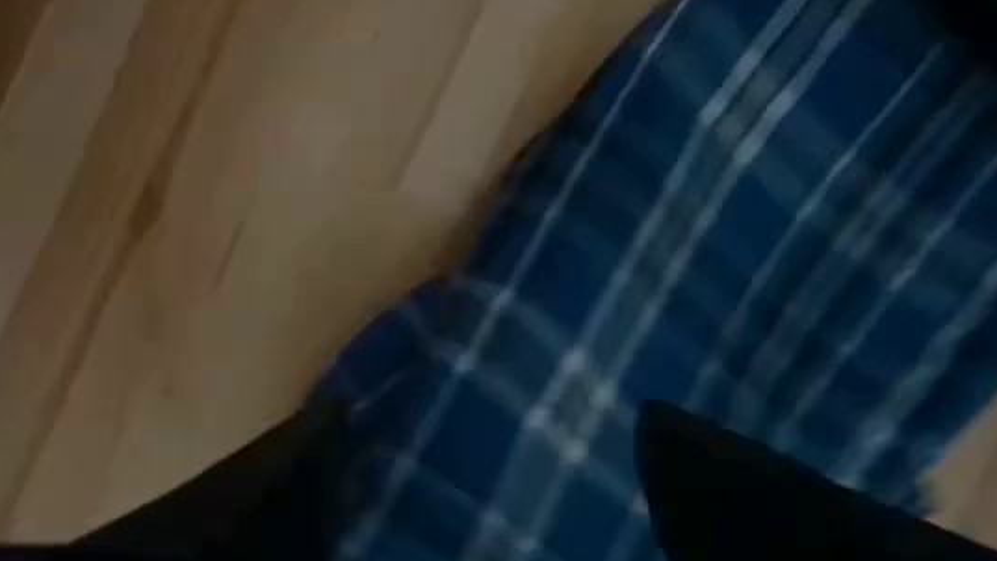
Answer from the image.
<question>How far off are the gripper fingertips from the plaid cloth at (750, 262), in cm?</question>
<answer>13.2 centimetres</answer>
